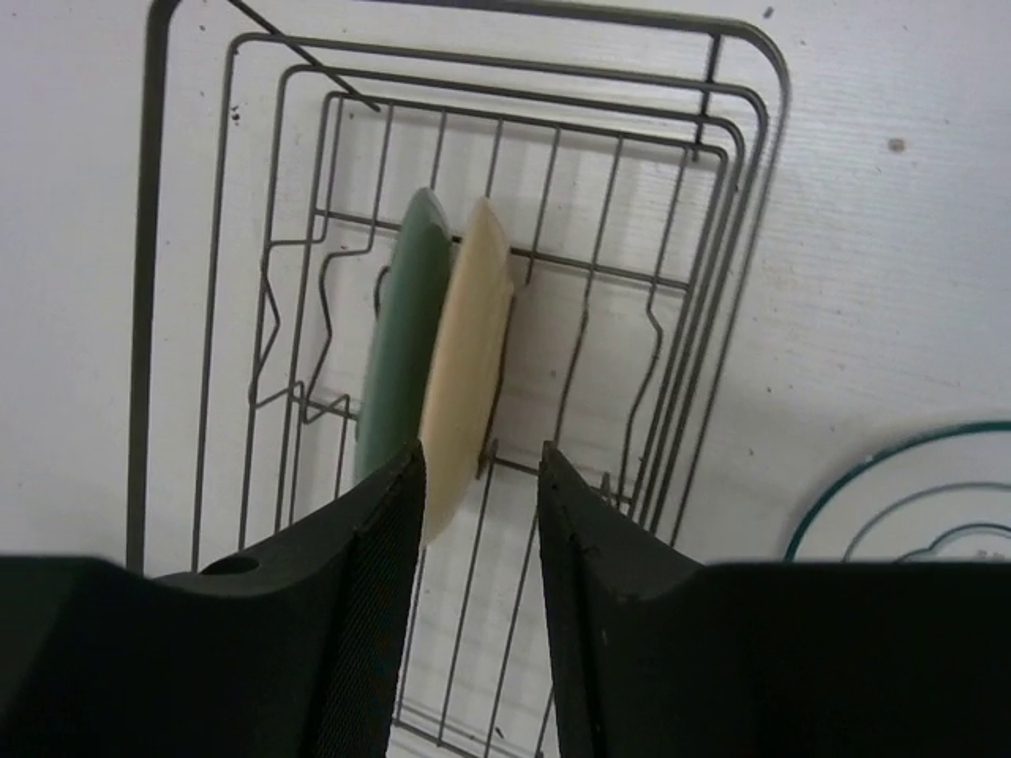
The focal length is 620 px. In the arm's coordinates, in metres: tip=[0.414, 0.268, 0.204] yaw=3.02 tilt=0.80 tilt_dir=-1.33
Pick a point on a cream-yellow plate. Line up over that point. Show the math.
Cream-yellow plate: at (479, 296)
Where the gripper would land: (620, 369)
Error right in the image ≈ -0.029 m
Error up in the image ≈ 0.038 m
Image right, in the arm's axes = (cos(yaw), sin(yaw)) = (cos(3.02), sin(3.02)) = (-0.993, 0.121)
Image up, in the arm's axes = (-sin(yaw), cos(yaw)) = (-0.121, -0.993)
Move = error right * image right + error up * image up = -0.029 * (-0.993, 0.121) + 0.038 * (-0.121, -0.993) = (0.024, -0.041) m
New position = tip + move = (0.414, 0.268) + (0.024, -0.041) = (0.438, 0.227) m
Distance to move = sqrt(0.024^2 + (-0.041)^2) = 0.048 m
Lined up to begin with (within 0.02 m)? 0.048 >= 0.02, so no
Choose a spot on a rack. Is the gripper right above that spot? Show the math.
Rack: at (626, 177)
Where the gripper would land: (620, 369)
Error right in the image ≈ 0.000 m
Error up in the image ≈ 0.097 m
Image right, in the arm's axes = (cos(yaw), sin(yaw)) = (cos(3.02), sin(3.02)) = (-0.993, 0.121)
Image up, in the arm's axes = (-sin(yaw), cos(yaw)) = (-0.121, -0.993)
Move = error right * image right + error up * image up = 0.000 * (-0.993, 0.121) + 0.097 * (-0.121, -0.993) = (-0.012, -0.096) m
New position = tip + move = (0.414, 0.268) + (-0.012, -0.096) = (0.402, 0.172) m
Distance to move = sqrt((-0.012)^2 + (-0.096)^2) = 0.097 m
Lined up (within 0.02 m)? 0.097 >= 0.02, so no
